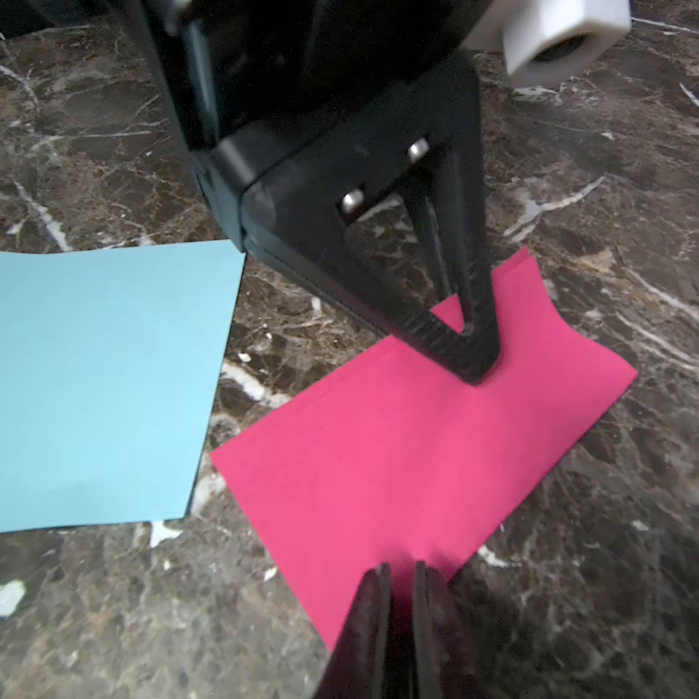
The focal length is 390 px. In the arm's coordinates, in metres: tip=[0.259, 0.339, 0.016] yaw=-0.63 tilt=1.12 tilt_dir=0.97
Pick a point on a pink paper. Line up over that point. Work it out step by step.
Pink paper: at (386, 472)
Where the gripper would land: (399, 589)
Error right in the image ~ -0.004 m
Error up in the image ~ 0.026 m
Image right, in the arm's axes = (cos(yaw), sin(yaw)) = (cos(-0.63), sin(-0.63)) = (0.808, -0.589)
Image up, in the arm's axes = (-sin(yaw), cos(yaw)) = (0.589, 0.808)
Move = error right * image right + error up * image up = -0.004 * (0.808, -0.589) + 0.026 * (0.589, 0.808) = (0.012, 0.023) m
Target = tip + move = (0.259, 0.339) + (0.012, 0.023) = (0.271, 0.362) m
Length of the move = sqrt(0.012**2 + 0.023**2) = 0.026 m
Lined up before moving (within 0.02 m)? 0.026 >= 0.02, so no
